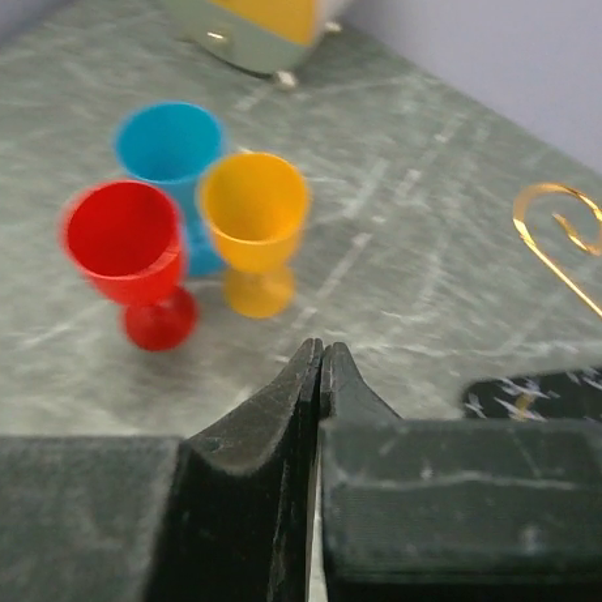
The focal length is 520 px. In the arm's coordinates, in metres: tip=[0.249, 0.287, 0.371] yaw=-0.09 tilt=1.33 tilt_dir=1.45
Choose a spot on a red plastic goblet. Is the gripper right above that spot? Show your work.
Red plastic goblet: pixel (122, 239)
Where the gripper would land: (300, 473)
Gap right in the image: about -0.157 m
Gap up in the image: about 0.168 m
Image right, in the arm's axes = (cos(yaw), sin(yaw)) = (cos(-0.09), sin(-0.09)) = (0.996, -0.090)
Image up, in the arm's axes = (-sin(yaw), cos(yaw)) = (0.090, 0.996)
Move = gap right * image right + gap up * image up = -0.157 * (0.996, -0.090) + 0.168 * (0.090, 0.996) = (-0.141, 0.181) m
Target = tip + move = (0.249, 0.287) + (-0.141, 0.181) = (0.108, 0.468) m
Length of the move = sqrt((-0.141)^2 + 0.181^2) = 0.229 m
Lined up (within 0.02 m)? 0.229 >= 0.02, so no
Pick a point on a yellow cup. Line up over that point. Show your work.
Yellow cup: pixel (252, 201)
Where the gripper would land: (300, 473)
Gap right in the image: about -0.053 m
Gap up in the image: about 0.213 m
Image right, in the arm's axes = (cos(yaw), sin(yaw)) = (cos(-0.09), sin(-0.09)) = (0.996, -0.090)
Image up, in the arm's axes = (-sin(yaw), cos(yaw)) = (0.090, 0.996)
Move = gap right * image right + gap up * image up = -0.053 * (0.996, -0.090) + 0.213 * (0.090, 0.996) = (-0.034, 0.217) m
Target = tip + move = (0.249, 0.287) + (-0.034, 0.217) = (0.215, 0.504) m
Length of the move = sqrt((-0.034)^2 + 0.217^2) = 0.220 m
Already lined up (within 0.02 m)? 0.220 >= 0.02, so no
